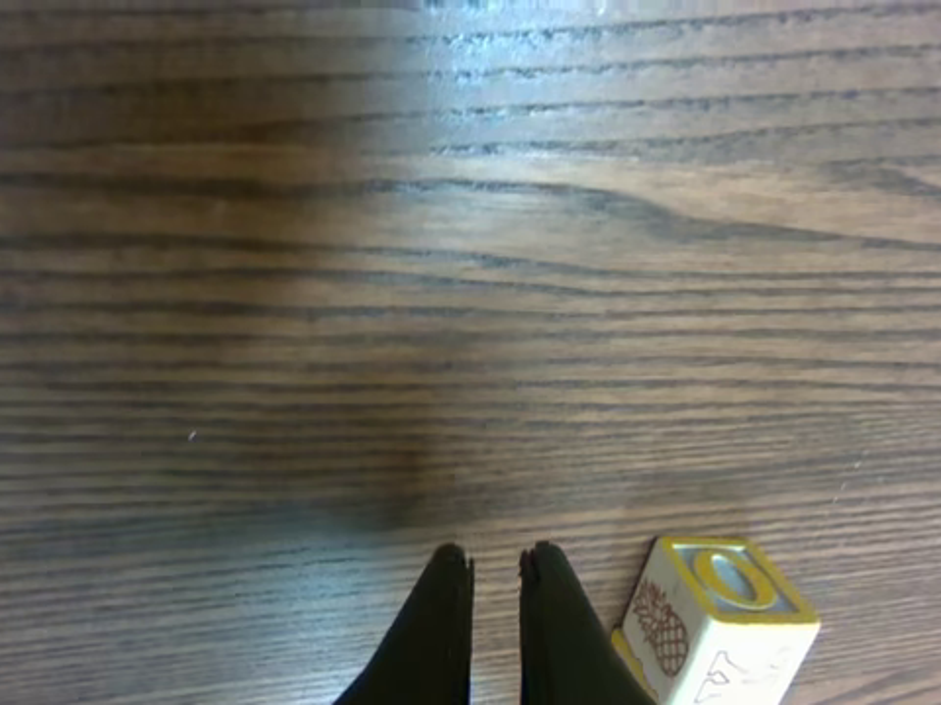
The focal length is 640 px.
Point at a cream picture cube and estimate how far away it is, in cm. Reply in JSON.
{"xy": [718, 625], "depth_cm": 13.7}
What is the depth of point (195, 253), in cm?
11.1
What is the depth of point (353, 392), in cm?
12.9
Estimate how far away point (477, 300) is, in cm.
12.6
